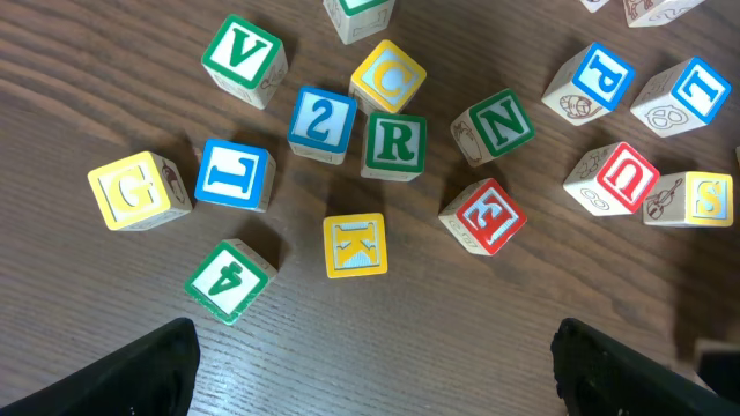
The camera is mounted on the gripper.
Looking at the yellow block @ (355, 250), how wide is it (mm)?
30

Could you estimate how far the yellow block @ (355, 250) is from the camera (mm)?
185

